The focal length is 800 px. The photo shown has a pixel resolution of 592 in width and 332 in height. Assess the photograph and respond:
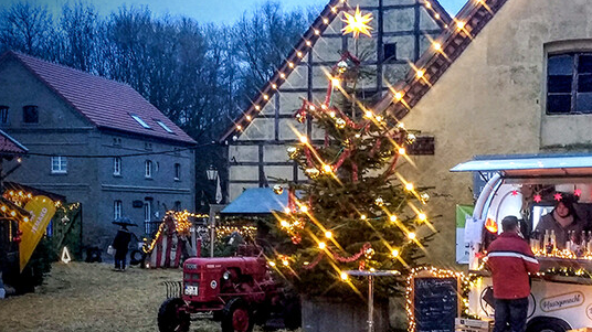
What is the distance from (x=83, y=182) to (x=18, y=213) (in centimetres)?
1615

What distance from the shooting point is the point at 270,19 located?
5569 cm

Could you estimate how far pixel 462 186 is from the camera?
575 inches

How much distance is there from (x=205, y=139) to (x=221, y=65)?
21.4 ft

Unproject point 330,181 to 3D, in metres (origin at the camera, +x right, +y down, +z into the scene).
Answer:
(0.54, 0.24, 12.40)

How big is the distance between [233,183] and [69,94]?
52.0 feet

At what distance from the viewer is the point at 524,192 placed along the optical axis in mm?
12231

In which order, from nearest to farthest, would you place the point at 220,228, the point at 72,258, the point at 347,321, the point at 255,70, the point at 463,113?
the point at 347,321 → the point at 463,113 → the point at 220,228 → the point at 72,258 → the point at 255,70

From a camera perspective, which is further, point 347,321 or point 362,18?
point 362,18

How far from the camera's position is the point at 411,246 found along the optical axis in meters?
12.2

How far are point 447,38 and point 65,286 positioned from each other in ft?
43.6

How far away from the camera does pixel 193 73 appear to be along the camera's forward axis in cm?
5323

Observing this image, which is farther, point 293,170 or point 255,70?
point 255,70

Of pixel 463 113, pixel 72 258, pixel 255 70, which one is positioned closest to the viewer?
pixel 463 113

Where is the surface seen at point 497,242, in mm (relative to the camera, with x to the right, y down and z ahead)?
(2520, 954, 9871)

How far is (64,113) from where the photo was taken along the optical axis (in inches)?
1460

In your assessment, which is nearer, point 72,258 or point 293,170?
point 293,170

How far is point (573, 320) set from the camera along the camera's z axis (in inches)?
392

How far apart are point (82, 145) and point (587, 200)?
2822 cm

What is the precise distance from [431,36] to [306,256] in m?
11.4

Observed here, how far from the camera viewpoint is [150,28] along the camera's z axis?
182 ft

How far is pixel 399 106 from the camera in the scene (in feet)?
49.9

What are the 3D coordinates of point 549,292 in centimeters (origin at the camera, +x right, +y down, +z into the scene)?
(329, 165, 1020)
